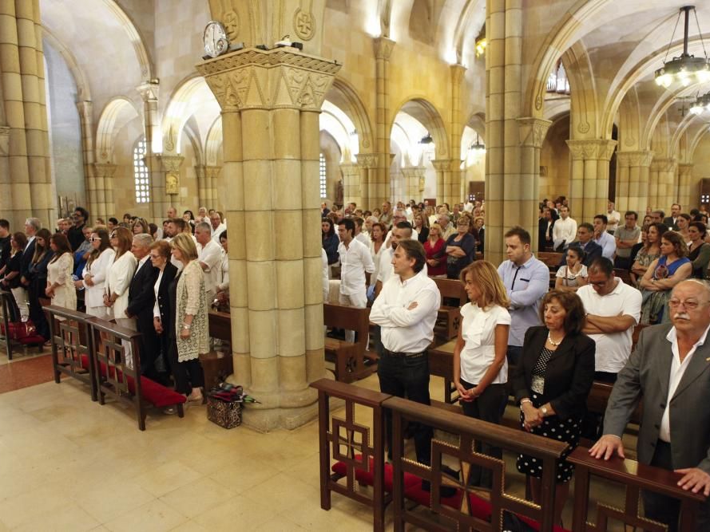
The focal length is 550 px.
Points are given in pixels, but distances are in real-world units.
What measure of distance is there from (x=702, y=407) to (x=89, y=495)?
404 centimetres

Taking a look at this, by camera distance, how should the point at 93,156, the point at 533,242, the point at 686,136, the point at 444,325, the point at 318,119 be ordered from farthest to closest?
the point at 686,136 → the point at 93,156 → the point at 533,242 → the point at 444,325 → the point at 318,119

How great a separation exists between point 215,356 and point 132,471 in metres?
1.62

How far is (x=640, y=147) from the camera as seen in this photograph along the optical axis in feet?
58.6

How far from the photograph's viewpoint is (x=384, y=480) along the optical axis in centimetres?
363

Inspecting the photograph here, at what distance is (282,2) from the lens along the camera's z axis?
4.96 metres

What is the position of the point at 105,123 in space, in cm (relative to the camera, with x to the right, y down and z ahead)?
(-877, -503, 1936)

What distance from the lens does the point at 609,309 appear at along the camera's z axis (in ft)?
13.5

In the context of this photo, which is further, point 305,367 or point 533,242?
point 533,242

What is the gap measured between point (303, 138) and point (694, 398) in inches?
151

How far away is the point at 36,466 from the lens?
14.8 feet

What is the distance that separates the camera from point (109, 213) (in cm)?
2074

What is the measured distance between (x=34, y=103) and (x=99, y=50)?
8.74 m

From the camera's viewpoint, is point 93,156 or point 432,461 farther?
point 93,156

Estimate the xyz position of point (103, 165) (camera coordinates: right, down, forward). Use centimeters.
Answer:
(-925, -370, 2023)

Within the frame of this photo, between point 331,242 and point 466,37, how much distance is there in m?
13.1

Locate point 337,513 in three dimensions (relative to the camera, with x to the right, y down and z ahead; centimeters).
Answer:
(-12, 171, 379)

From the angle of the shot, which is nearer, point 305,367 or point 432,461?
point 432,461

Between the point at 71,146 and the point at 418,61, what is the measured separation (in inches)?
499

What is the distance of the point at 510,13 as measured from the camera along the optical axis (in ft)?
31.3

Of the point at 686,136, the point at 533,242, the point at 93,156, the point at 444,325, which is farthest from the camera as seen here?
the point at 686,136

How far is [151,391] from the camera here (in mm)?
5472

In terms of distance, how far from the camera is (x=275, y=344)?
5.29m
